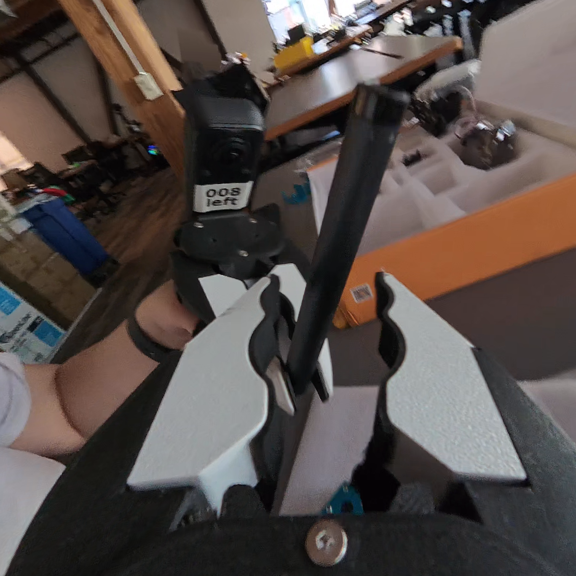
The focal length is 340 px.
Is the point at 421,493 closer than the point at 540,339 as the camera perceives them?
Yes

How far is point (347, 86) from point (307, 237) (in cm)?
98.0

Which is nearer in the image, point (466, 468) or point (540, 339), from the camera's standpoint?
point (466, 468)

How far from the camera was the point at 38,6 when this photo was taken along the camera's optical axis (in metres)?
5.77

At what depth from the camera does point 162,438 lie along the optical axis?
2.84 inches

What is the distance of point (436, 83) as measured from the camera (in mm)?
799

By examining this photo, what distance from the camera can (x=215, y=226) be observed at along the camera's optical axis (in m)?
0.26

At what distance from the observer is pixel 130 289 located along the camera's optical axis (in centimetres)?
301.9

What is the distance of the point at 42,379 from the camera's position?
402 millimetres

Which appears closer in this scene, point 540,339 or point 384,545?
point 384,545

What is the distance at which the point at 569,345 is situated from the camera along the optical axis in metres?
0.24

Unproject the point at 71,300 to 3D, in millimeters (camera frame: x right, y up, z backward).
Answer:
(-1721, -118, -3050)

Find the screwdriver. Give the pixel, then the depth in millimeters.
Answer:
(347,217), 123 millimeters

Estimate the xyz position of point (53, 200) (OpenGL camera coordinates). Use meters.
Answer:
(-1.932, 0.722, -3.224)

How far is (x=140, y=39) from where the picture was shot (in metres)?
2.23

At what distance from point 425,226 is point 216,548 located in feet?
1.43

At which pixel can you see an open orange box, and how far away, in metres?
(475, 234), 0.305 metres

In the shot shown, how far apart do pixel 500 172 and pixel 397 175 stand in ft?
0.49

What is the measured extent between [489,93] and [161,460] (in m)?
0.66
